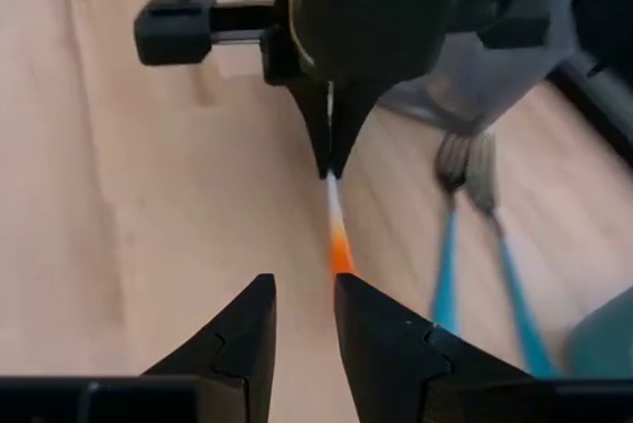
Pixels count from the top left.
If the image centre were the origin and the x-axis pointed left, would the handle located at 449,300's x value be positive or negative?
Negative.
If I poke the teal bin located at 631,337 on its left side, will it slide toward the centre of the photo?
No.
